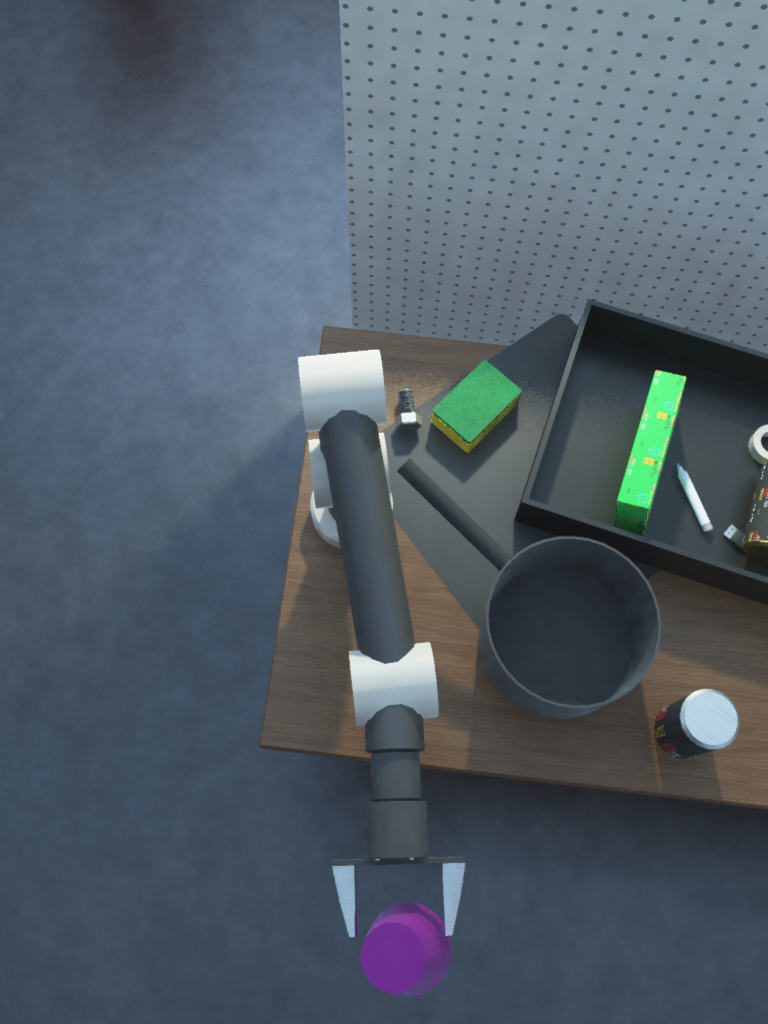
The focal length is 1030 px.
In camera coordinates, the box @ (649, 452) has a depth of 4.1 ft.
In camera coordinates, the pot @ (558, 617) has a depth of 4.2 ft.
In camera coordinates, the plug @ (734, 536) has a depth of 4.3 ft.
